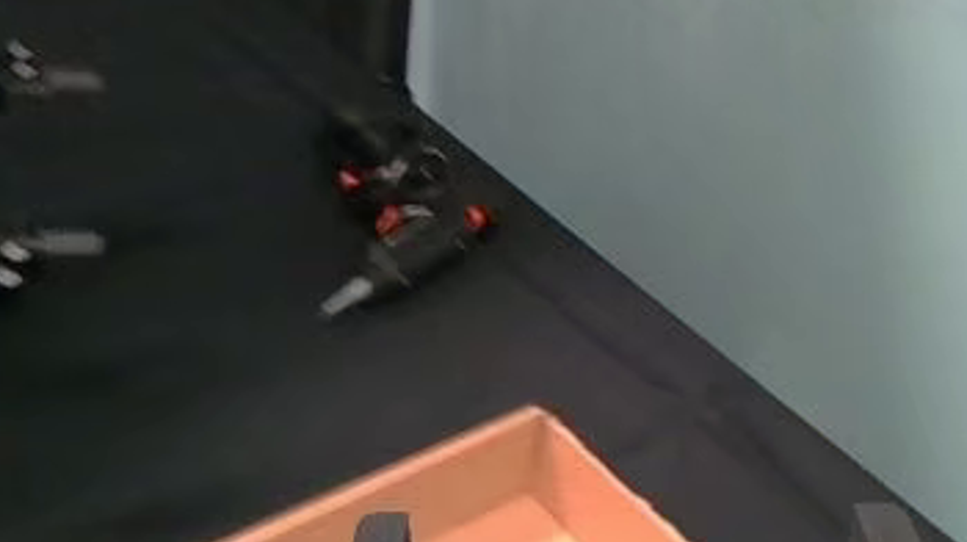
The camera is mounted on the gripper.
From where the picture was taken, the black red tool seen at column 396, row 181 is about 0.540 m away.
